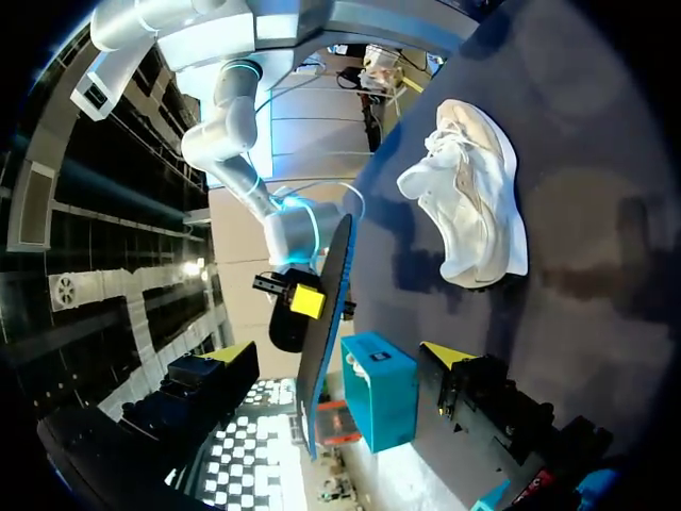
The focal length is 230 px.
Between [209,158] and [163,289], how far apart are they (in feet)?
19.567

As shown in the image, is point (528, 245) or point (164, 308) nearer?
point (528, 245)

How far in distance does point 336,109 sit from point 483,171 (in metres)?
2.653

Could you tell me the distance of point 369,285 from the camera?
885 millimetres

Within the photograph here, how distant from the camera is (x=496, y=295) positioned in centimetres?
28.3

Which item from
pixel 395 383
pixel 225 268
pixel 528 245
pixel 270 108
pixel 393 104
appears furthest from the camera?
pixel 225 268

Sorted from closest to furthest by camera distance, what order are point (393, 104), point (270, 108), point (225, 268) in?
1. point (270, 108)
2. point (393, 104)
3. point (225, 268)

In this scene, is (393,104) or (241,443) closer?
(393,104)

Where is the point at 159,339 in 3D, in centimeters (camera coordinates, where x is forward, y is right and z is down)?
(400.5, -444.9, 193.9)

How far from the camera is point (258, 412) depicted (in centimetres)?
588.2

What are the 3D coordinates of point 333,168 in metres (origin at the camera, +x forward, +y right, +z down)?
(2.296, -0.055, -0.995)

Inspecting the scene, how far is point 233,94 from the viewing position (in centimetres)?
39.5

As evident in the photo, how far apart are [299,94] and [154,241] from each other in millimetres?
4858

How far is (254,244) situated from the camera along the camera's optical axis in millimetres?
2276

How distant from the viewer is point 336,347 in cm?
267.6

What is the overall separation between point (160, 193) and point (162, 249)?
1.486 meters

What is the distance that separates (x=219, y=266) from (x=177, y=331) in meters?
4.537

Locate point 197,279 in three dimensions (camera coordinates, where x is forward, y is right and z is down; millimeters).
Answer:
(6299, -4608, 609)

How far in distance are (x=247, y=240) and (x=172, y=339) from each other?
190.03 inches

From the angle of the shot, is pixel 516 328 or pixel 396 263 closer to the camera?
pixel 516 328

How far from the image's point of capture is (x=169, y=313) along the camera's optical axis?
4659 millimetres

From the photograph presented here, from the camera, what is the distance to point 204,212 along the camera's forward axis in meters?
5.539

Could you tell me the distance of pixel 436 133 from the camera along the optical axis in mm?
257
